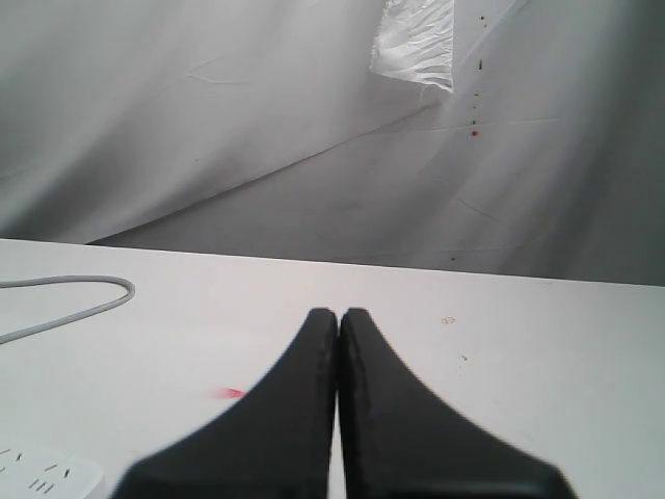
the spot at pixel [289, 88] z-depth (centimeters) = 91.1
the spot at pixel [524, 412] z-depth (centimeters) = 44.4
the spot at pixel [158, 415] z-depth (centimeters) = 43.2
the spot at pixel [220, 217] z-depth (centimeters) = 102.4
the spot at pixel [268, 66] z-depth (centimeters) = 90.1
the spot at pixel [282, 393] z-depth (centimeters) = 7.8
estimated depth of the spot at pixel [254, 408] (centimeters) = 7.3
